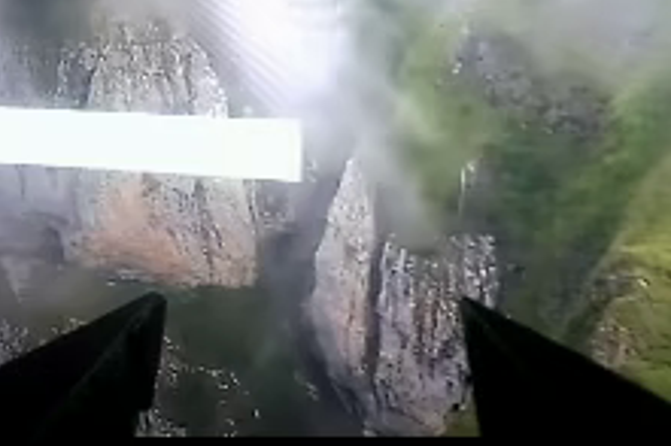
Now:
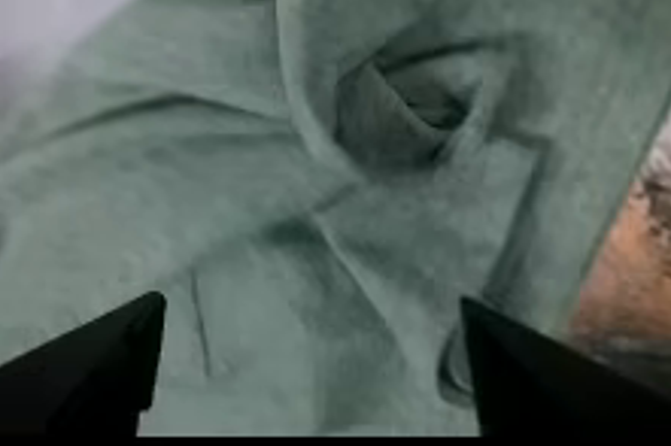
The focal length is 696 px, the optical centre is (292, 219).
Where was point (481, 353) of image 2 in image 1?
on the gripper
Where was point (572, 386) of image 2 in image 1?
on the gripper
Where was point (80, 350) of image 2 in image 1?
on the gripper
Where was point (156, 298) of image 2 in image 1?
on the gripper
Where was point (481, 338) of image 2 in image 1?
on the gripper
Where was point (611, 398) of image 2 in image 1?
on the gripper
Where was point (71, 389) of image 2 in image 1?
on the gripper
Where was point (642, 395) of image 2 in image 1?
on the gripper
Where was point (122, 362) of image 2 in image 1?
on the gripper
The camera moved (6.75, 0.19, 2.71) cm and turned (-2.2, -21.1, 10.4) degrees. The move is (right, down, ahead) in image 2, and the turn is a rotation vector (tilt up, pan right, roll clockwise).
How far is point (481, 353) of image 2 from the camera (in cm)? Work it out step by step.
In image 1: it moves with the camera, so can't triangulate
Depth ≈ 17.4 cm
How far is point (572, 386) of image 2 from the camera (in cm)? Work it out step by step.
In image 1: it moves with the camera, so can't triangulate
Depth ≈ 13.2 cm
